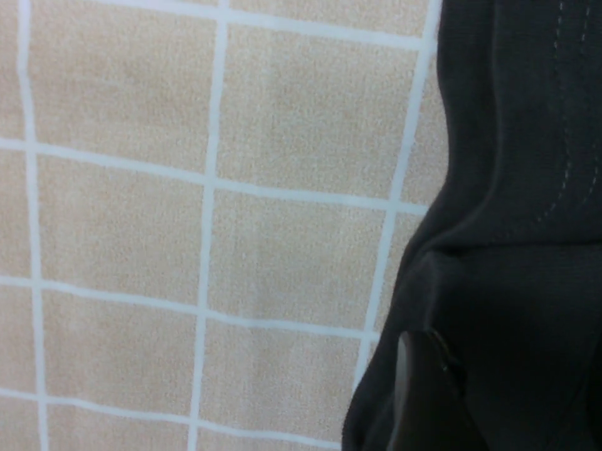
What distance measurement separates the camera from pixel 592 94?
0.411 feet

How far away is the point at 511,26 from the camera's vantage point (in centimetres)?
12.6

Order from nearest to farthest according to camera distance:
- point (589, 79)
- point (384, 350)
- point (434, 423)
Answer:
point (434, 423), point (589, 79), point (384, 350)

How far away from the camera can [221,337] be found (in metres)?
0.16

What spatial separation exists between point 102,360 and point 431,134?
114mm

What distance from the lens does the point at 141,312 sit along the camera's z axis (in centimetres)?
16.2

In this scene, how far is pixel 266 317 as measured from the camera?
6.25 inches

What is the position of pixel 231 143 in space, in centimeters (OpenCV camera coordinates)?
(-1.7, -2.0, 14.1)

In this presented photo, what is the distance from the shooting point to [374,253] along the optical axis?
15.0cm

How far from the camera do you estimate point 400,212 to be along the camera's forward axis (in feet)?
0.48

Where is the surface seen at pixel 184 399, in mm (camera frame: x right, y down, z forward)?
(-35, 53, 172)

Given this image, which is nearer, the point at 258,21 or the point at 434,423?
the point at 434,423

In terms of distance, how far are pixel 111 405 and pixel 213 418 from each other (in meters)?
0.03

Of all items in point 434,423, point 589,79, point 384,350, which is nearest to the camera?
point 434,423

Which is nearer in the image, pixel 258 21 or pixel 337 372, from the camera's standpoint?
pixel 258 21

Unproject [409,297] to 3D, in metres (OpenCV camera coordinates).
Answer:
(0.028, 0.018, 0.143)

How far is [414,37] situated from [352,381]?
0.314 ft

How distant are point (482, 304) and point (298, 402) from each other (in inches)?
2.57

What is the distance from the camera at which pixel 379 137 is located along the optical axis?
5.44 inches

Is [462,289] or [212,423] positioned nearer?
[462,289]

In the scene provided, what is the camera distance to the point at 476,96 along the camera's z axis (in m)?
0.13

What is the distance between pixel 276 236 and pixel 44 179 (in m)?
0.06
